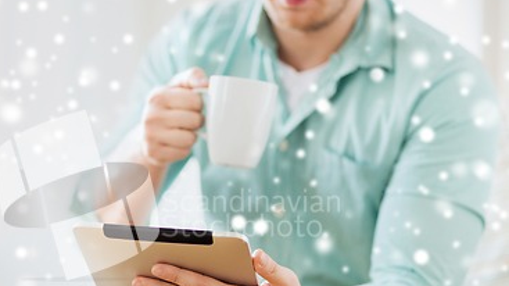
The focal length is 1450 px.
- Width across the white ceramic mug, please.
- 0.3 ft
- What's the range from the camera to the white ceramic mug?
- 6.0 ft
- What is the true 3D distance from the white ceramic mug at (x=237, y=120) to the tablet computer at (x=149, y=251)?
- 1.2 ft
